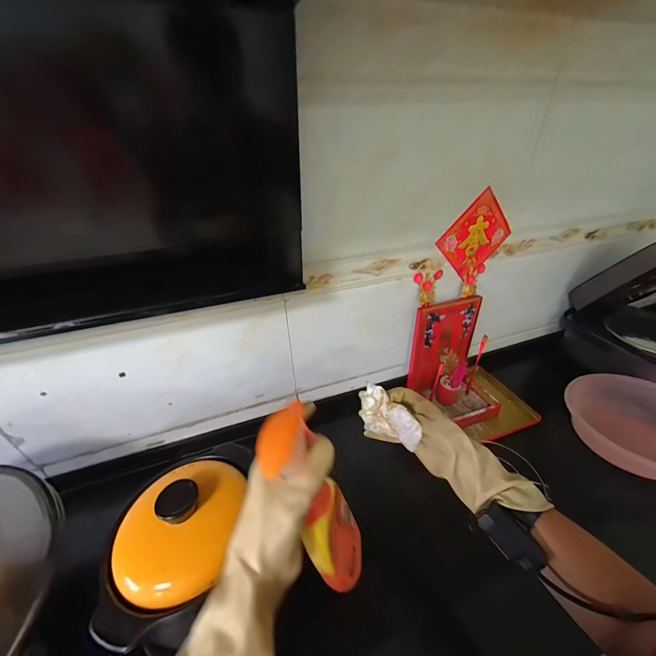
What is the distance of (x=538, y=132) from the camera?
3.760ft

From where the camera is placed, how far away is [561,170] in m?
1.182

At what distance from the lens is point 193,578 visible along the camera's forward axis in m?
0.365

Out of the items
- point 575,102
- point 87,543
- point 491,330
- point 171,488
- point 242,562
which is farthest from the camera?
point 491,330

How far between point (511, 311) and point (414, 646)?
1216 millimetres

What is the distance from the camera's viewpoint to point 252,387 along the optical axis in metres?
0.746

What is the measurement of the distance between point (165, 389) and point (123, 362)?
10.8 cm

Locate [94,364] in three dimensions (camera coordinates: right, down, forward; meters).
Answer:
(-0.466, 0.072, 0.571)

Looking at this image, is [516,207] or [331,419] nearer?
[331,419]

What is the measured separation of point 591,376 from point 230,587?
990 mm

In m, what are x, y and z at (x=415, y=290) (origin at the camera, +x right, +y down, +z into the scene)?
(0.230, -0.098, 0.752)

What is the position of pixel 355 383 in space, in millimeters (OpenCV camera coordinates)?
(84, 170, 884)

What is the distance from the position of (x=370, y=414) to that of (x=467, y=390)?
604 millimetres

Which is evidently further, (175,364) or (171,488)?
(175,364)

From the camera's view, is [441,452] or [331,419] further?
[331,419]

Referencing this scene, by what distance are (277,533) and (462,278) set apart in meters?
0.751

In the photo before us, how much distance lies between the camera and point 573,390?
0.817 m

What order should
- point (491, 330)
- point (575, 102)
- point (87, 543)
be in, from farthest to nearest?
point (491, 330) > point (575, 102) > point (87, 543)

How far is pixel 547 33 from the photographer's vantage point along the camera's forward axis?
716 mm

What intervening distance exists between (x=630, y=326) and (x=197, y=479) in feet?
4.825

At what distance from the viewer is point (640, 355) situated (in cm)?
83.9

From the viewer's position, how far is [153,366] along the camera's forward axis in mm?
632

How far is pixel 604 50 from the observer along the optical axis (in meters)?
0.800
